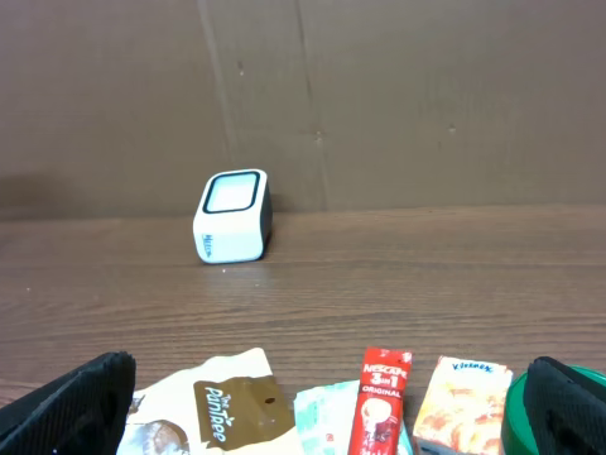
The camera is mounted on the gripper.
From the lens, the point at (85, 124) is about 72.3 cm away.
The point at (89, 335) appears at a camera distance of 45.3 cm.
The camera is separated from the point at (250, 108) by 62.2 cm.
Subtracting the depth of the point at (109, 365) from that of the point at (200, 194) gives 62.8 cm.
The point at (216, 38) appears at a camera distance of 59.1 cm.
